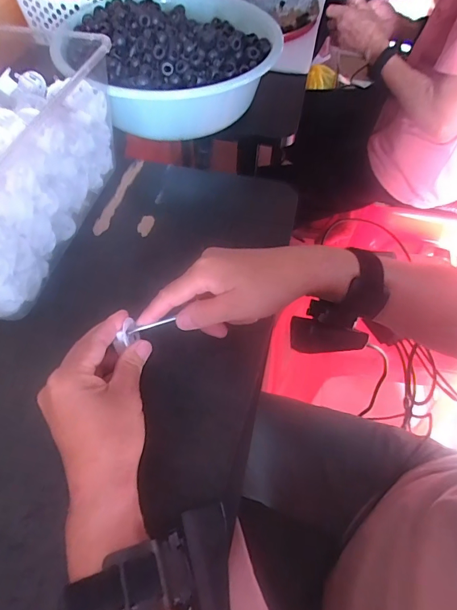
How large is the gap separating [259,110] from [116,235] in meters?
0.276

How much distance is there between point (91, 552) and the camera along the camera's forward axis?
0.233m

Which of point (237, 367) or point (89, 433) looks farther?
point (237, 367)

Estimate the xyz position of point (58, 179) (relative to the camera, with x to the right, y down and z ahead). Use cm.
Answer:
(-16.9, -12.4, 39.5)

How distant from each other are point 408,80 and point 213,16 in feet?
1.180

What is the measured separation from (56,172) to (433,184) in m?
0.709

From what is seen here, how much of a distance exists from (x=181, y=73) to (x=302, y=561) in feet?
1.920

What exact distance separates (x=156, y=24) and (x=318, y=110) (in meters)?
0.742

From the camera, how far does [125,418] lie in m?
0.276

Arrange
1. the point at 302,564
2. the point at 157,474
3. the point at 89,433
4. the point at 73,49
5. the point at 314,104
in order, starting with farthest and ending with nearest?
the point at 314,104
the point at 73,49
the point at 302,564
the point at 157,474
the point at 89,433

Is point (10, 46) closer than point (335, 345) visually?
No

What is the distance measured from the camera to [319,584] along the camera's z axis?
1.414 feet

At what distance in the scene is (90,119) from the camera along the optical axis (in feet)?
1.417

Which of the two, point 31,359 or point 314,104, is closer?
point 31,359

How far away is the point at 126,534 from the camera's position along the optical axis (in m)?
0.241

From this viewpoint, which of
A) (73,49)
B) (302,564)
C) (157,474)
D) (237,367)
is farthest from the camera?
(73,49)

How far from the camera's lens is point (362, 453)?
1.543 feet

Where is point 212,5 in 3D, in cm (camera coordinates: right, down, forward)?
(-2.5, -46.2, 60.8)

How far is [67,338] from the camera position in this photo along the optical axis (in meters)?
0.370

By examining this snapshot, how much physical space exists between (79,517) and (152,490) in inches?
2.94

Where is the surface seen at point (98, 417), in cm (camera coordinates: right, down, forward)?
(-8.6, 7.5, 26.8)

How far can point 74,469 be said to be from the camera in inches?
10.24

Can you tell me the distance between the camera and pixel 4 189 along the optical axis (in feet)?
1.057
